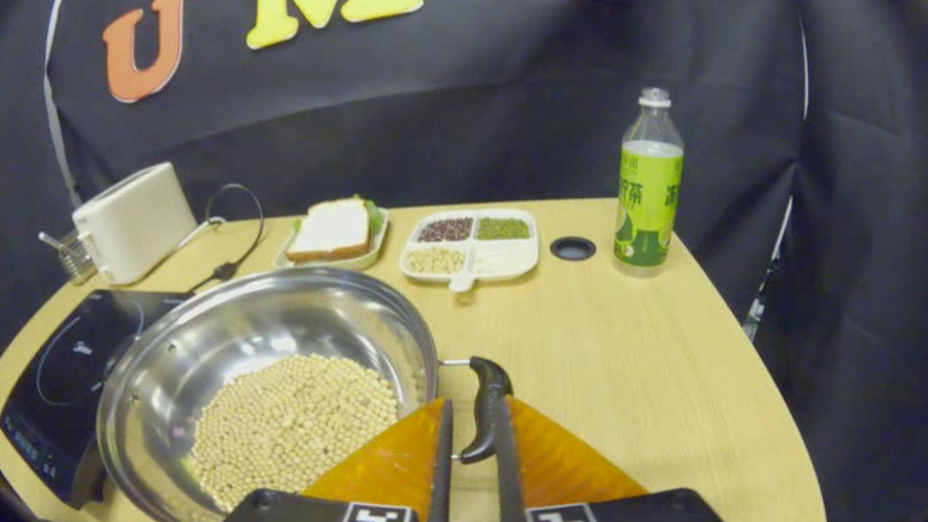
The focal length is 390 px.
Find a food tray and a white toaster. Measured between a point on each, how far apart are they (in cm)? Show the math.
Food tray: at (497, 258), depth ≈ 43.5 cm
White toaster: at (139, 228), depth ≈ 48.3 cm
Difference across the image ≈ 60.3 cm
Depth difference = 48.3 - 43.5 = 4.8 cm
Distance = √(difference across the image² + depth difference²) = √(60.3² + 4.8²) = 60.5 cm
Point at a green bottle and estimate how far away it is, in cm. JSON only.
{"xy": [652, 141], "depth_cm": 31.5}
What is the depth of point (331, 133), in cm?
67.1
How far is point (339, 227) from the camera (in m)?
0.504
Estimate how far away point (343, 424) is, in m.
0.241
